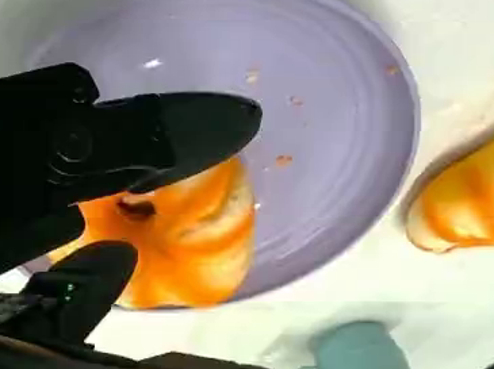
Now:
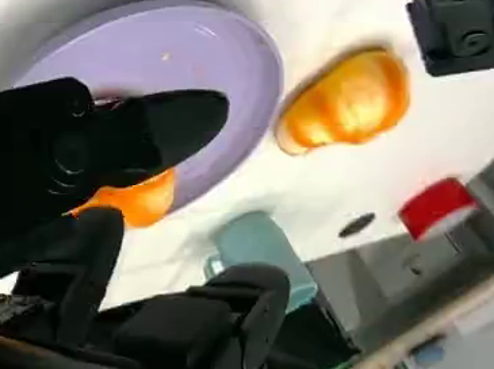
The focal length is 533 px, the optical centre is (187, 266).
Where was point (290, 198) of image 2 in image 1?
[419, 311]
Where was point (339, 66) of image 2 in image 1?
out of view
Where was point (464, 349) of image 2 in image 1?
out of view
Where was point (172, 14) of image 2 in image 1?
[259, 3]
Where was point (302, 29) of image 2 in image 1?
[456, 68]
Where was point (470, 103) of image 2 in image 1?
out of view
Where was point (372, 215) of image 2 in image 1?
out of view
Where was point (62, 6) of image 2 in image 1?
out of view
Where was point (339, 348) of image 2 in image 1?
out of view
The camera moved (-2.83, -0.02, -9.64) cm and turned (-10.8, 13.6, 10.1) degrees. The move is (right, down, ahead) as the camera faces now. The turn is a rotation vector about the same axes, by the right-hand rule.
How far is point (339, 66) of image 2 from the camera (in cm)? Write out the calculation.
Same point in image 1: out of view, so can't triangulate
Depth ≈ 37.5 cm
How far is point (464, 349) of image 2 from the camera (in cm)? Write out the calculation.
Same point in image 1: out of view, so can't triangulate
Depth ≈ 213.5 cm
